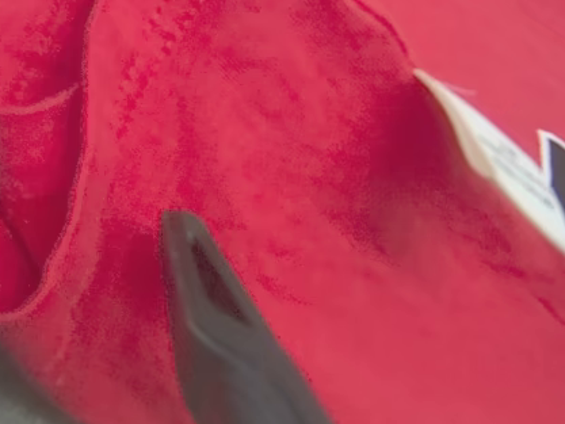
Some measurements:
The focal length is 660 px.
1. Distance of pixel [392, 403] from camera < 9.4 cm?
no
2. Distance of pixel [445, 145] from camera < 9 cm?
no
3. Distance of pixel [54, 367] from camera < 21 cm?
yes
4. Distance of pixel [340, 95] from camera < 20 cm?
yes
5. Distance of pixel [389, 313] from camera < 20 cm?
yes
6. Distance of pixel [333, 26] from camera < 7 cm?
no
